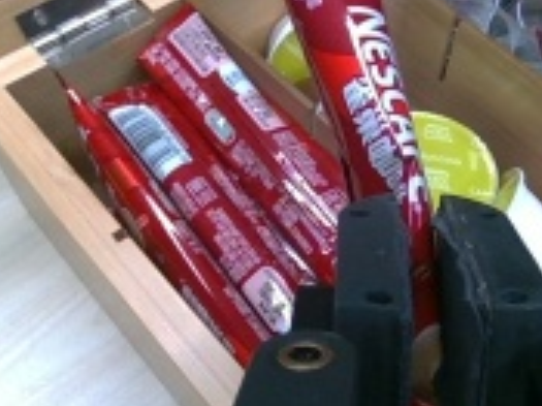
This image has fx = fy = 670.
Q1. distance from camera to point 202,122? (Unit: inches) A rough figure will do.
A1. Approx. 9in

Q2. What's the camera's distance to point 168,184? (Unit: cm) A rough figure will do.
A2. Approx. 20cm

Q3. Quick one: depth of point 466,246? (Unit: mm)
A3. Approx. 90mm

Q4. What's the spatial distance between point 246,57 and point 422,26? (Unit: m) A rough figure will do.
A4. Approx. 0.07m

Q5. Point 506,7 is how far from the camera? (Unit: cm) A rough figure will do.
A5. Approx. 26cm

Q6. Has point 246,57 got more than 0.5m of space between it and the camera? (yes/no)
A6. No

